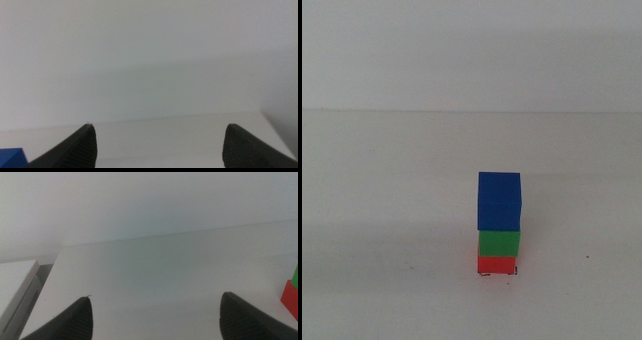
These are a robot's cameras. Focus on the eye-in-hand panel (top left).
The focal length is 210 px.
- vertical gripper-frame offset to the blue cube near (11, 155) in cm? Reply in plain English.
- For the arm to point straight at the blue cube near (11, 155), its up/down shift in the gripper's own frame is 15.4 centimetres down.
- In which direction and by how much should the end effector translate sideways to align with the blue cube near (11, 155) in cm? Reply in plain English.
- To line the gripper up with the blue cube near (11, 155), it needs to move 22.8 centimetres left.
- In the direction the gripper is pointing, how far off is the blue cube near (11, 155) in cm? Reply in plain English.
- Along the gripper's pointing direction, the blue cube near (11, 155) lies ahead of the fingertips by 17.6 centimetres.
